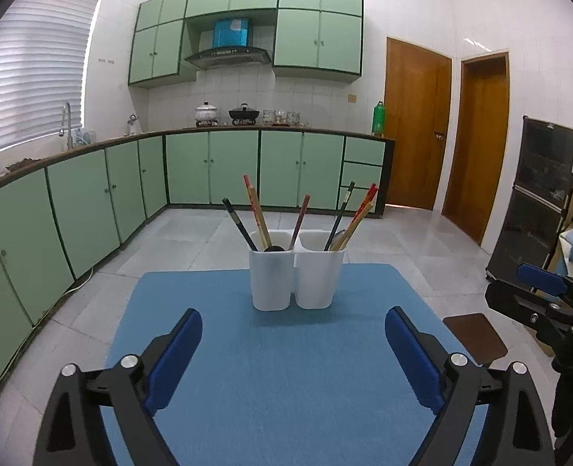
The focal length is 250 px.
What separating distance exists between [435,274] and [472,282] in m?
0.310

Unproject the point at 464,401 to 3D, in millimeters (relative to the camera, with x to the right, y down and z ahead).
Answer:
(52, 49, 43)

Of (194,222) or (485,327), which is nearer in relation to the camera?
(485,327)

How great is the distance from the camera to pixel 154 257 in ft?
4.702

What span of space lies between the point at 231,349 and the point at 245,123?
2.198 metres

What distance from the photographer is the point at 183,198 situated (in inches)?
88.24

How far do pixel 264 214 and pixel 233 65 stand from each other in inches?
64.46

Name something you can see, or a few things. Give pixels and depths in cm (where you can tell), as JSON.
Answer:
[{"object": "blue mat", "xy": [293, 388], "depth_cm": 27.1}, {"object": "dark-handled utensil", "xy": [239, 225]}]

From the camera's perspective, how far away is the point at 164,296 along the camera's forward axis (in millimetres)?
414

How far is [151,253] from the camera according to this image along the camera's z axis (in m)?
1.481

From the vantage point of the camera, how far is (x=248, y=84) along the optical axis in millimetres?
2202

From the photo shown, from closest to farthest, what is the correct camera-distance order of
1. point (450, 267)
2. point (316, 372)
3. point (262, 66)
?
1. point (316, 372)
2. point (450, 267)
3. point (262, 66)

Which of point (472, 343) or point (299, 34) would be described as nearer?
point (472, 343)

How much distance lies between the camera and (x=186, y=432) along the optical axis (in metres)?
0.195

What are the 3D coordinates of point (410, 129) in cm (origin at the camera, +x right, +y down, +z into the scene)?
(137.0, -116.4, 229.5)

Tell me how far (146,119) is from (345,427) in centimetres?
314.1

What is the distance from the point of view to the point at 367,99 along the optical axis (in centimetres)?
220.6

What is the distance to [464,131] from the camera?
2062 mm
